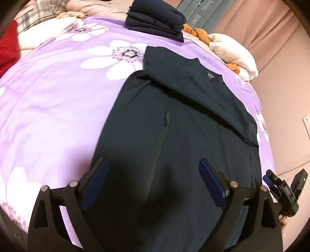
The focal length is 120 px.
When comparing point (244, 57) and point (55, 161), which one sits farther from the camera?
point (244, 57)

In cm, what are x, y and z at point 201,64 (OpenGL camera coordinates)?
(18.2, 24.8, -40.0)

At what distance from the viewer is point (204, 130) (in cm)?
23.2

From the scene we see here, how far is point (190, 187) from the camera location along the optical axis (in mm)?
154

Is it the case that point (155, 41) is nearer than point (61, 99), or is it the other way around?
point (61, 99)

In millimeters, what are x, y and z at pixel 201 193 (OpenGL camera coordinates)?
(74, -102, -155)

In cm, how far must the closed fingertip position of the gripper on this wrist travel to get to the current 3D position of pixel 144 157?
2.7

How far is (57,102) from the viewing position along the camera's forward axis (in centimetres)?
13.7

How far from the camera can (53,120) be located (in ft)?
0.408

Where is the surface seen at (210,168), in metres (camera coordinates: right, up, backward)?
(0.046, -0.034, -0.087)

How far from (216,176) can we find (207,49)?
676mm

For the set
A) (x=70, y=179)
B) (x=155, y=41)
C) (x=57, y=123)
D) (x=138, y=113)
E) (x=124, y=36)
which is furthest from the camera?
(x=155, y=41)

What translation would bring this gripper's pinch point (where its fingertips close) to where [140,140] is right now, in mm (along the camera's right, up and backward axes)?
(-20, 16, -33)

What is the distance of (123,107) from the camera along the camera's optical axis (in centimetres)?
17.5

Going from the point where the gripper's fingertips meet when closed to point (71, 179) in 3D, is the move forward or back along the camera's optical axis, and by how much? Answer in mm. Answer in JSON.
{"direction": "back", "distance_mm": 26}

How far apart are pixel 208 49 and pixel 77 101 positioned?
677 mm

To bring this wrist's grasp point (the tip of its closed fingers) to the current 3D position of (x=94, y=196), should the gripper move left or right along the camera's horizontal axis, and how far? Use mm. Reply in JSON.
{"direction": "left", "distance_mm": 45}

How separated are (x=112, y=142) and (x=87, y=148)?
3.4 centimetres

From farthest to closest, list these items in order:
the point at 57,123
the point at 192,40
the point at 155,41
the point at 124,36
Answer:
the point at 192,40, the point at 155,41, the point at 124,36, the point at 57,123

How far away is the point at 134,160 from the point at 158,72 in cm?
17.8

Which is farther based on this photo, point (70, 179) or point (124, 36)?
point (124, 36)

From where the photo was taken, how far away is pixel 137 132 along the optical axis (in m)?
0.168

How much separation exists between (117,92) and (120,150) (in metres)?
0.107

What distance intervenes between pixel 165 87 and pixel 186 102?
2.12 inches

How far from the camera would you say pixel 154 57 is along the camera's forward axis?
10.66 inches

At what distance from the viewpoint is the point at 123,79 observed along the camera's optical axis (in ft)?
0.715

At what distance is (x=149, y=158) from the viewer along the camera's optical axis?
0.156m
